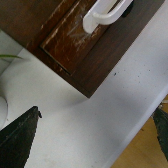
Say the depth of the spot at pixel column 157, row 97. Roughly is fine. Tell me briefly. About 28cm.
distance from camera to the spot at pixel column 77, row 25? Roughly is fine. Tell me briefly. 20cm.
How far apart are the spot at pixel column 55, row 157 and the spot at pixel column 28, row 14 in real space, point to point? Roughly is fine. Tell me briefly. Straight line: 30cm.
